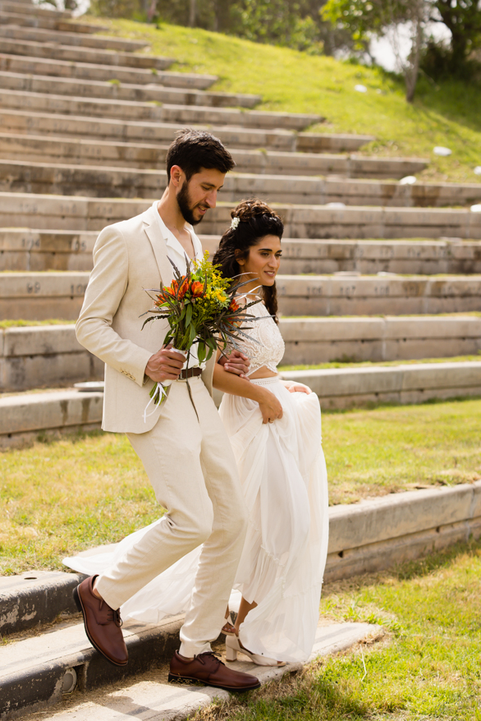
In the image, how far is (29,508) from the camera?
4.68 metres

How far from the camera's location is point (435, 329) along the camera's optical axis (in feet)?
32.8

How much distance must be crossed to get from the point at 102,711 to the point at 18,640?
553 mm

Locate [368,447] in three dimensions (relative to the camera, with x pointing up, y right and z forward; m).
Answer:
(-0.66, 0.98, 6.64)

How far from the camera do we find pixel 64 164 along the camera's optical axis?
11004mm

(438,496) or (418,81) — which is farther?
(418,81)

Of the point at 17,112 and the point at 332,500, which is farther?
the point at 17,112

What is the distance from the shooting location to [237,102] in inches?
588

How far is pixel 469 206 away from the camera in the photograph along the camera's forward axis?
13.6 metres

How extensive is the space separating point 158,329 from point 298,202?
30.2 feet

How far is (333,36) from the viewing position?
4511cm

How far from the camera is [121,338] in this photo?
3.21m

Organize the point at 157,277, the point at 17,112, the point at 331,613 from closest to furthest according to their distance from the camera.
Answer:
the point at 157,277, the point at 331,613, the point at 17,112

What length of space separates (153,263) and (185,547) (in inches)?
41.8

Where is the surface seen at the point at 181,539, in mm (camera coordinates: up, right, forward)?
(-644, -214, 3131)

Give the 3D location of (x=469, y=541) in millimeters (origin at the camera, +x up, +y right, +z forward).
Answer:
(-1232, 1562, 6019)

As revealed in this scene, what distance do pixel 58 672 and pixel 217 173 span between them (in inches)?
77.7

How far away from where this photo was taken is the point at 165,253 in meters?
3.28

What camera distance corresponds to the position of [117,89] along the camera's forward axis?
1379cm

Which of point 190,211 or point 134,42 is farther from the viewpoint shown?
point 134,42

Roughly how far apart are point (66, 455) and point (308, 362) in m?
3.76

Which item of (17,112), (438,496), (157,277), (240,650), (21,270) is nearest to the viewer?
(157,277)

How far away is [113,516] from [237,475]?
1522 millimetres
